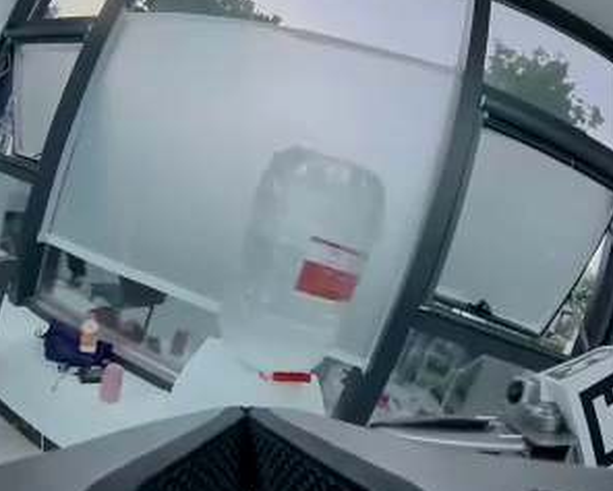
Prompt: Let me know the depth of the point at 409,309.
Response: 109.6 cm

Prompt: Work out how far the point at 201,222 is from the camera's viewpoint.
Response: 121.6 cm

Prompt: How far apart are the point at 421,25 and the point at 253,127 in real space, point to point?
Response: 84.4 cm

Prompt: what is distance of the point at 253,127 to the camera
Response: 120.2 cm

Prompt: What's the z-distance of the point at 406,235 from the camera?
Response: 115.5 cm

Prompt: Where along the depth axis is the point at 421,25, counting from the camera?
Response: 117.4 cm

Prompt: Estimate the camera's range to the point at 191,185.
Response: 122.1 cm

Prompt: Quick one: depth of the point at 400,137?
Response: 116.5 cm

